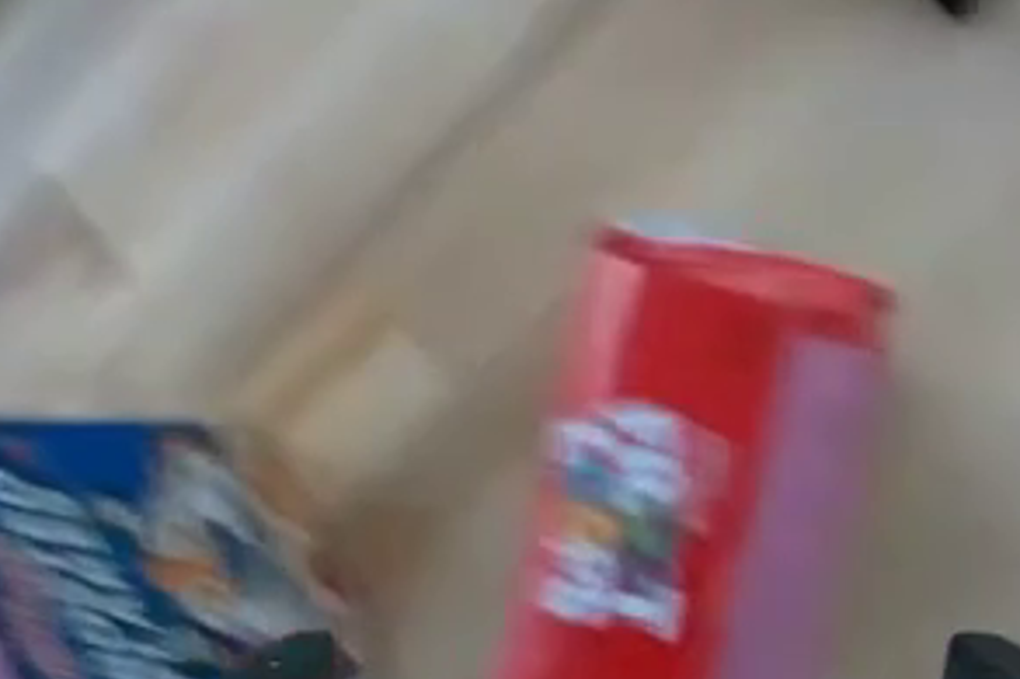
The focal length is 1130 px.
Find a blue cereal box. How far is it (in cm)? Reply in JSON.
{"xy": [1, 579], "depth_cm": 18.2}
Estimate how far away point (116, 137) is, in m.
0.298
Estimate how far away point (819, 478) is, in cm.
14.1
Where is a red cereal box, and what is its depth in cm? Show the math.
Location: (715, 419)
Opposite edges: (538, 494), (841, 559)
Size in the image = sqrt((841 - 538)^2 + (559 - 494)^2) = 310 px
Physical size ≈ 3.9 cm
Depth = focal length * physical size / size in the image = 1130 * 3.9 / 310 = 14.2 cm
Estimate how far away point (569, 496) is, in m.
0.146
